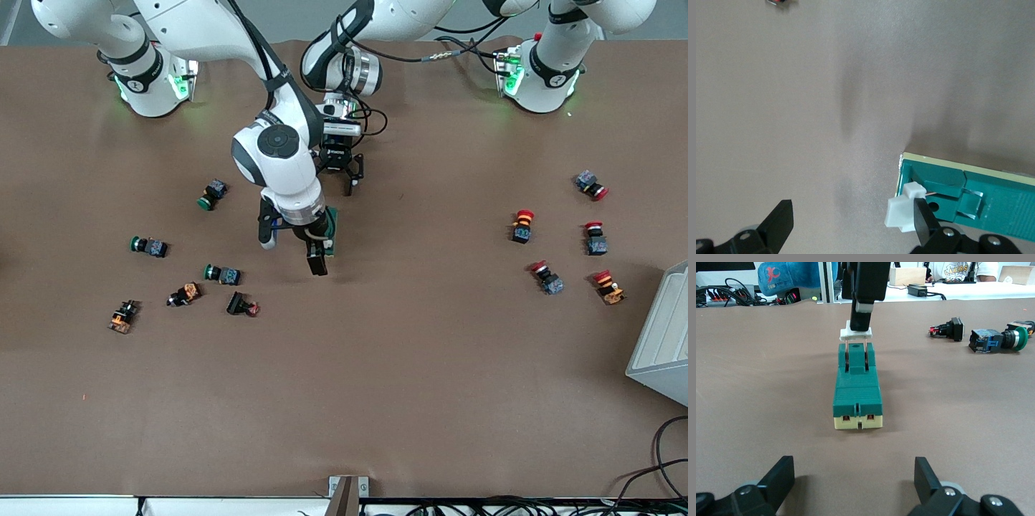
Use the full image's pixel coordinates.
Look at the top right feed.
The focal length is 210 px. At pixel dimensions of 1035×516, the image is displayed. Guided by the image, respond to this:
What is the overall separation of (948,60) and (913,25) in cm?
4.1

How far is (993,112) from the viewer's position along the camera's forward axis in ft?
0.567

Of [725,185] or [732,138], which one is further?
[725,185]

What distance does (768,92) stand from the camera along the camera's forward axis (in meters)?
0.220

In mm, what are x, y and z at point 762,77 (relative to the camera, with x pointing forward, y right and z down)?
(217, -111, -54)

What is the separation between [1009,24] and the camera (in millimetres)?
156

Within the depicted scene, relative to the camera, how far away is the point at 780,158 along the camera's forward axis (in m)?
0.237

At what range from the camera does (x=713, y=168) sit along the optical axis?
0.267m

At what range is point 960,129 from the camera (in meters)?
0.182

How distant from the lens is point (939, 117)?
0.184 meters

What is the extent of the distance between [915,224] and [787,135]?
0.525 feet

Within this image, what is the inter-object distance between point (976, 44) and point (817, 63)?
0.464 feet

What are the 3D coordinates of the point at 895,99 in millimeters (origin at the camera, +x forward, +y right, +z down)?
(189, 27, -26)

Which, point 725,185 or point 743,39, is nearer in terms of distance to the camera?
point 743,39

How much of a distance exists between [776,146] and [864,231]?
0.458ft

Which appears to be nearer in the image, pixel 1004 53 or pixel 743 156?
pixel 1004 53

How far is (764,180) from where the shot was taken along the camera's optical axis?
0.251 meters

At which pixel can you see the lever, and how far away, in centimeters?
(902, 213), 15.3 centimeters
